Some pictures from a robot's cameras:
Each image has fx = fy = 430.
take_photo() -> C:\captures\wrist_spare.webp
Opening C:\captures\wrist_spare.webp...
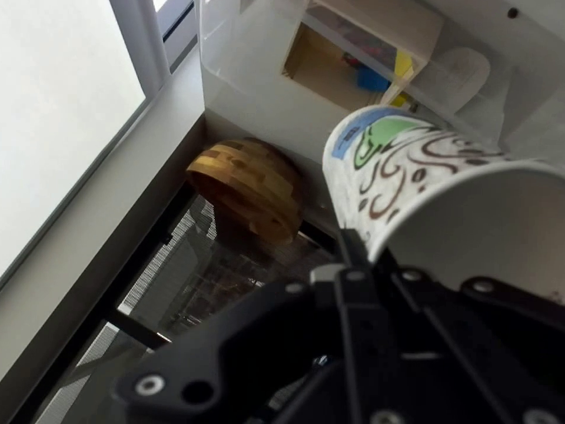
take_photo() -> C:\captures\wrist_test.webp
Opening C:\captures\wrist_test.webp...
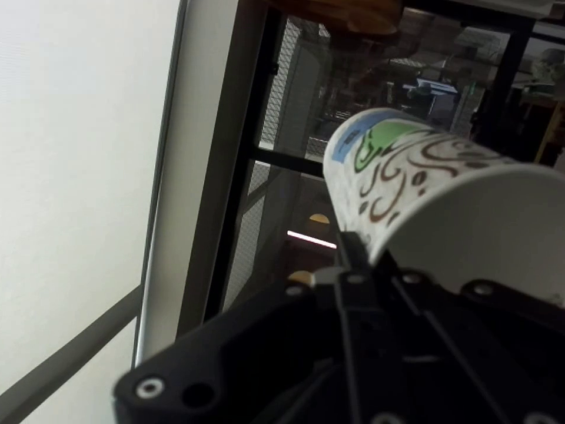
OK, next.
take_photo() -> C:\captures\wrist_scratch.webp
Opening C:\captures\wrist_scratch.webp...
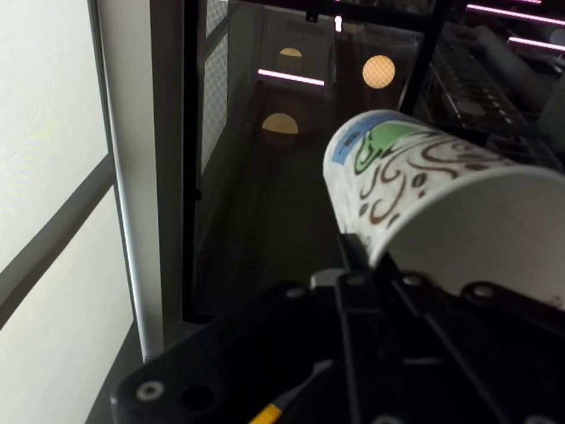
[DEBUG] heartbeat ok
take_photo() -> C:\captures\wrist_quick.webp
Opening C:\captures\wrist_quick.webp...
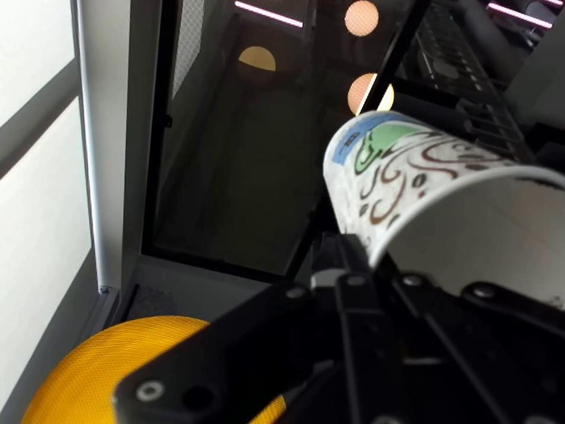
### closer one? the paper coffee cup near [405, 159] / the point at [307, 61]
The paper coffee cup near [405, 159] is closest.

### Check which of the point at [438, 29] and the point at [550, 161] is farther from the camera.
That's the point at [438, 29].

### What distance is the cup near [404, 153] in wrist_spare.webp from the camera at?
Depth: 6.4 inches.

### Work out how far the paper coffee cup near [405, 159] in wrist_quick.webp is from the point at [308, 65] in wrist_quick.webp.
Somewhere around 50.8 inches.

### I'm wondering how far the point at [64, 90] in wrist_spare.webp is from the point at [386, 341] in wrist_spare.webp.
Straight line: 30.5 inches.

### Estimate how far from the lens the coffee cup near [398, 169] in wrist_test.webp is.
Around 6.2 inches.

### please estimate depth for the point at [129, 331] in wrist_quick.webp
It's 34.4 inches away.

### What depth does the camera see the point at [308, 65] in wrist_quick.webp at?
54.0 inches.

